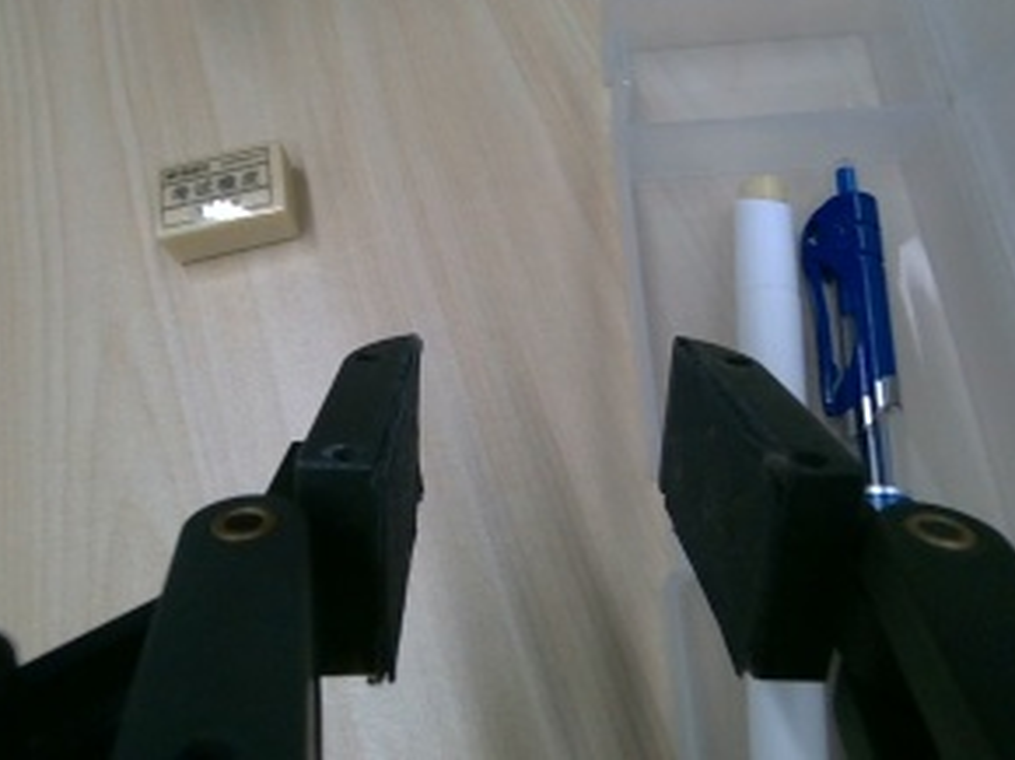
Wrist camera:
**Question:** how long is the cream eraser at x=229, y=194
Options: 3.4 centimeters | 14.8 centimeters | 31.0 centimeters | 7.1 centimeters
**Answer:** 3.4 centimeters

